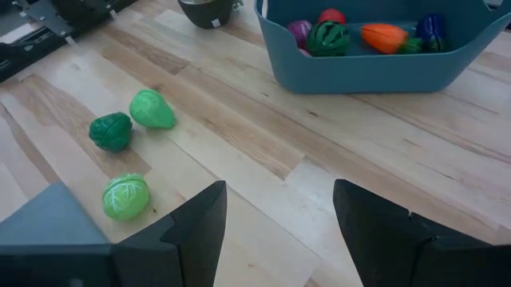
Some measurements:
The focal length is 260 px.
Q: Which way must you shift to be aligned with the blue-purple eggplant at 429,31: left or right?
A: right
Q: whats the distance to the dark green broccoli-like toy at 110,127 from the gripper fingers
Use centimeters.
A: 30.1 cm
Q: What is the up/down distance the TCP must travel in the tool frame to align with the blue-purple eggplant at 429,31? Use centimeters.
A: 7.9 cm up
Q: How far in front of the end effector tip, along its axis, is the blue-purple eggplant at 429,31? Use centimeters.
A: 30.7 cm
